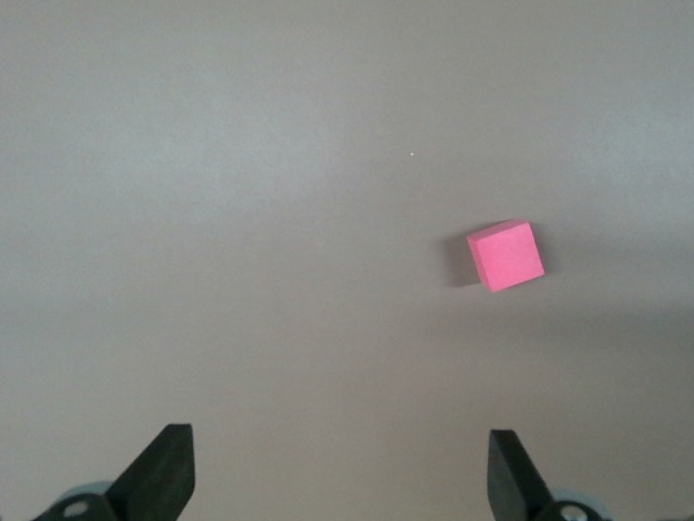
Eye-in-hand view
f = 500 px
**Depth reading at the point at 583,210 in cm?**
56.5 centimeters.

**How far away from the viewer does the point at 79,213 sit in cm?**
61.6 centimeters.

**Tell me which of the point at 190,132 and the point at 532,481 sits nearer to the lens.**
The point at 532,481.

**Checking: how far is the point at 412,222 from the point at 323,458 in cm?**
31.7 centimeters.

